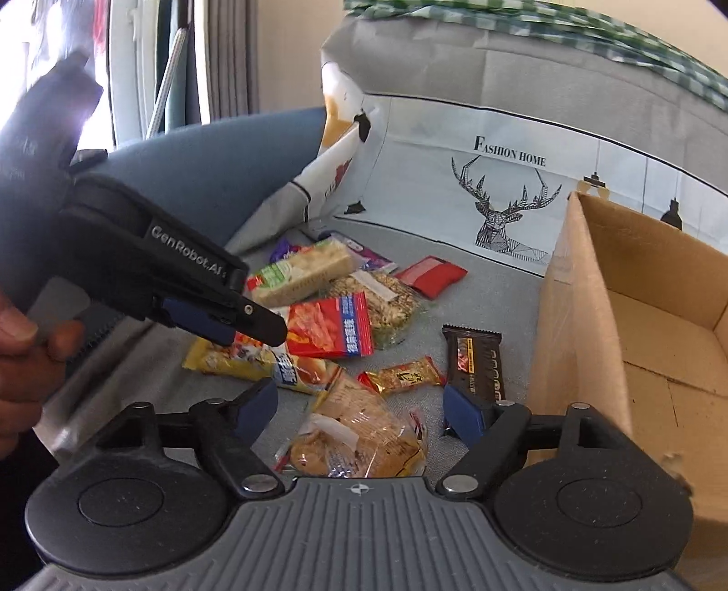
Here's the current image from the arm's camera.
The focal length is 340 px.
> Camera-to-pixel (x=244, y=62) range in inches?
30.0 in
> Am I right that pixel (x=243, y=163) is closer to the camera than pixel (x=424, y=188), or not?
yes
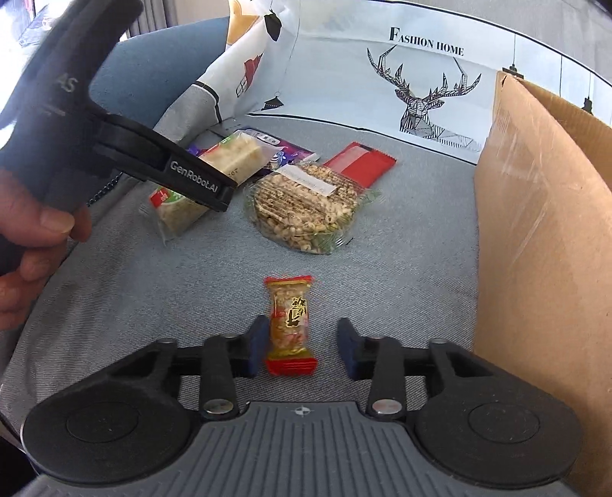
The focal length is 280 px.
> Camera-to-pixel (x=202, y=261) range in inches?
8.1 in
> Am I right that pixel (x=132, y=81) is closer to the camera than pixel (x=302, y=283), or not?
no
